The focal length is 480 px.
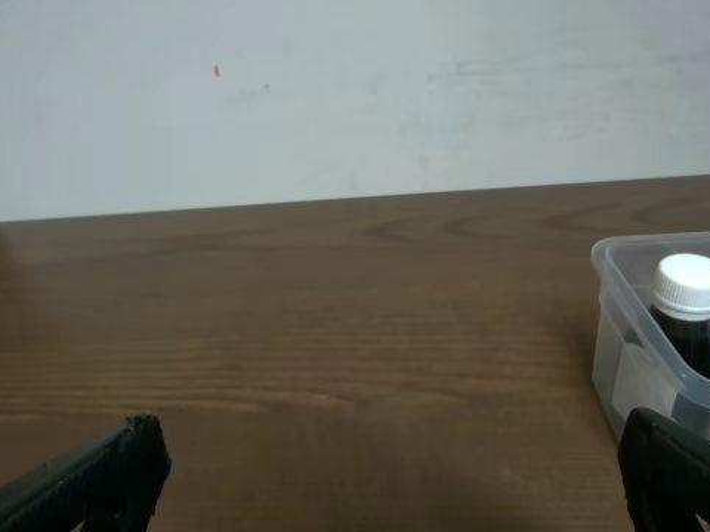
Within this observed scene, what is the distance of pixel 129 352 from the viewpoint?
0.402 metres

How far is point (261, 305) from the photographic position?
440 millimetres

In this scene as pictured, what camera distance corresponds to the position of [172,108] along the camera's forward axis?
585 mm

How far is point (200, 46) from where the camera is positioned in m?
0.546

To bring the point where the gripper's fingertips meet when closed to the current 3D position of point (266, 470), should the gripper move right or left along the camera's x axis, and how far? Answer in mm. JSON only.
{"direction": "left", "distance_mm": 56}

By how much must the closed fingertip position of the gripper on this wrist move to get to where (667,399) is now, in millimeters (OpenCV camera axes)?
(130, 24, 103)

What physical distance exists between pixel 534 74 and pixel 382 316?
339mm

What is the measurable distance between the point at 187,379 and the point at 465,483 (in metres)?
0.217

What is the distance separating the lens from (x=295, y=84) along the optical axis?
558 mm

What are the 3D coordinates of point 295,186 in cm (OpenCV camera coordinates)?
(-7.6, -10.2, 62.4)

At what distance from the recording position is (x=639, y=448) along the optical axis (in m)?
0.086

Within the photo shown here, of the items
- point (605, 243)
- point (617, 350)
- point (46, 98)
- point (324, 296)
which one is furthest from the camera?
point (46, 98)

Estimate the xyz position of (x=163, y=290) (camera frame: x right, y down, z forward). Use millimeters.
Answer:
(-188, 24, 483)

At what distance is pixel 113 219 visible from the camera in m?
0.650

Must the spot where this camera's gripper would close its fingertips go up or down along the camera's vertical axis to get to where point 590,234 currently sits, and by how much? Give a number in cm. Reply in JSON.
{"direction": "up", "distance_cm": 6.7}

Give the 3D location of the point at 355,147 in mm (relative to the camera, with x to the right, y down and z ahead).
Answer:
(2, -146, 591)

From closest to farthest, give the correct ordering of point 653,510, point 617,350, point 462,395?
point 653,510
point 617,350
point 462,395

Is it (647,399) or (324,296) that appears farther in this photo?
(324,296)

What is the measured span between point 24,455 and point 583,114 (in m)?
0.612

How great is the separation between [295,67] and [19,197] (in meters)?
0.419

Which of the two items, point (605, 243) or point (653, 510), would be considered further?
point (605, 243)

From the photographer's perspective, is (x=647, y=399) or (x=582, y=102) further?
(x=582, y=102)

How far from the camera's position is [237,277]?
49.0cm

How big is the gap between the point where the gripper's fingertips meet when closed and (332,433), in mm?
224

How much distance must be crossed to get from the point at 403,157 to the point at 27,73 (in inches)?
17.77

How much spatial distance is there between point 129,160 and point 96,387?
35.2 centimetres

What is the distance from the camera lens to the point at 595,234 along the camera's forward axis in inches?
19.06
